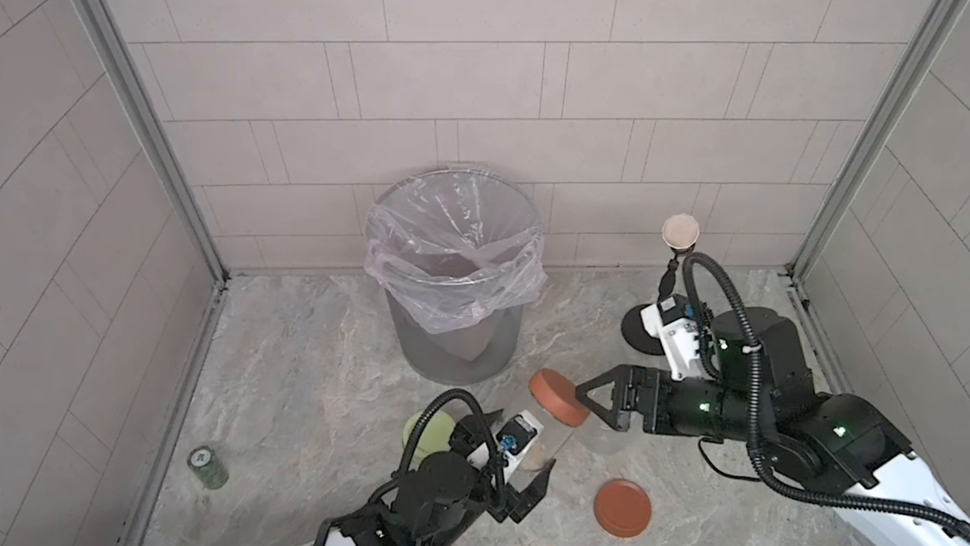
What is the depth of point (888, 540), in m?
0.464
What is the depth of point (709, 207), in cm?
116.3
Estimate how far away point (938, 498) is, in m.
0.454
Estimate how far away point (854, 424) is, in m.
0.489
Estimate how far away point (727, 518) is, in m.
0.907
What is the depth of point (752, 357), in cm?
50.8
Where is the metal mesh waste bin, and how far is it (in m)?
(422, 349), 1.073 m
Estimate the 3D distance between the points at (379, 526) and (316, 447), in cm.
38.3
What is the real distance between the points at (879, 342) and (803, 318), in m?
0.159
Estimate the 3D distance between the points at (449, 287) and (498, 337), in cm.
28.0
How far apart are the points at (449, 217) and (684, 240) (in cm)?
37.2
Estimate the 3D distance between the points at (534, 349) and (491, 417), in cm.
37.2
